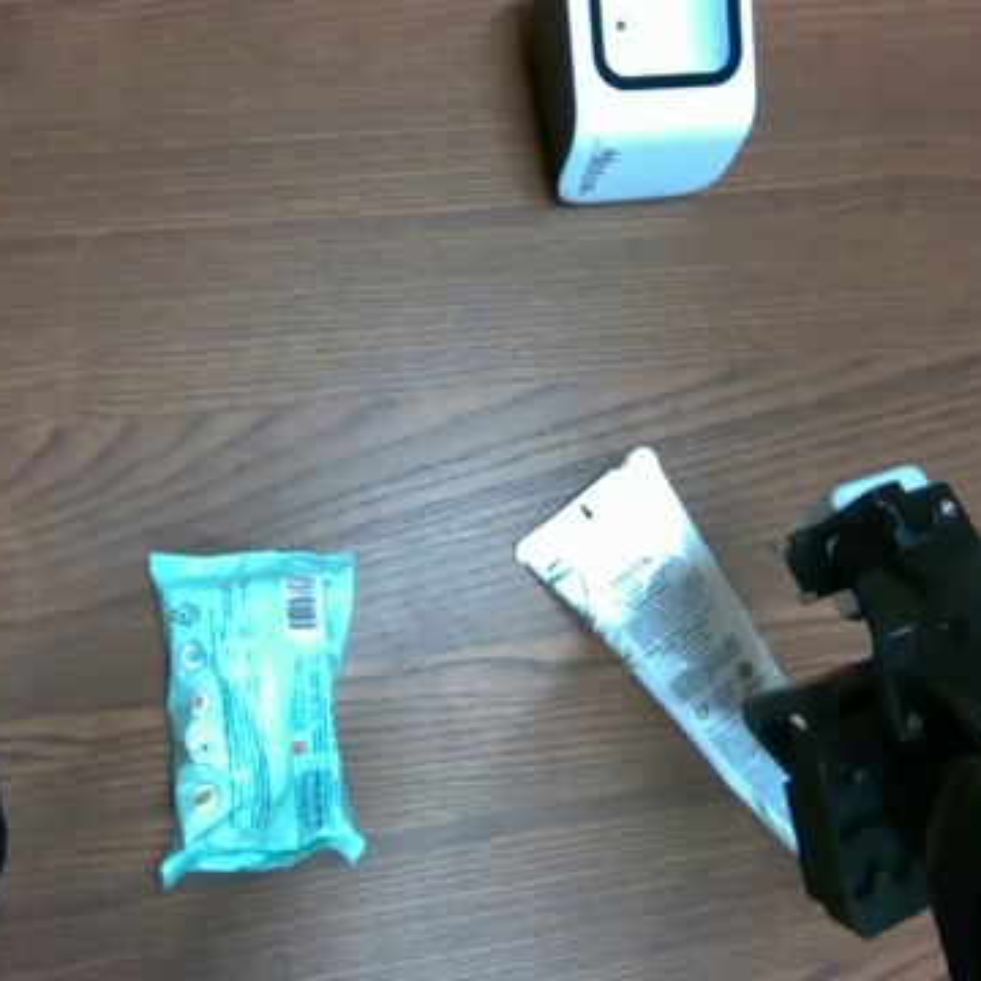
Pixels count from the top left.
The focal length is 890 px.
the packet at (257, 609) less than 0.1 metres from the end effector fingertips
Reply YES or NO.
NO

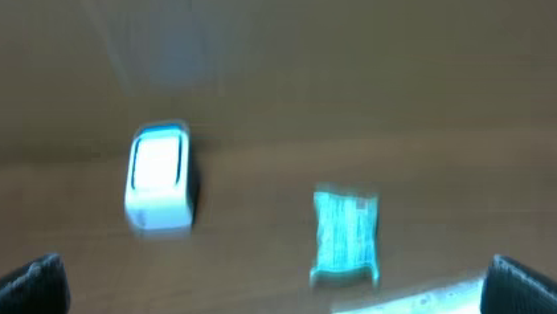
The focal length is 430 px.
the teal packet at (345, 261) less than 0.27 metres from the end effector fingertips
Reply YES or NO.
NO

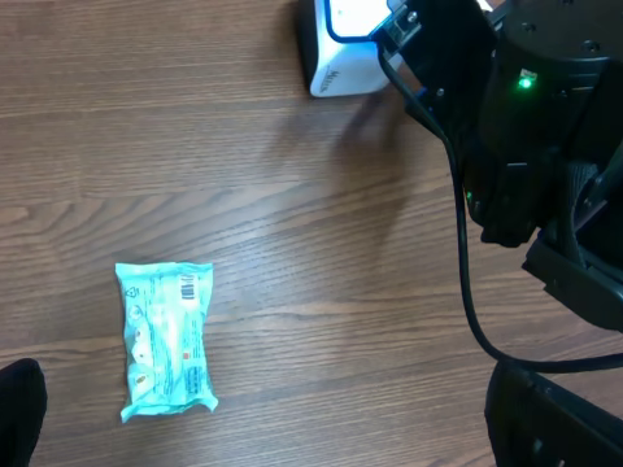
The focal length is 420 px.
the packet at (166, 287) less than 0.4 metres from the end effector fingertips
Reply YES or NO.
YES

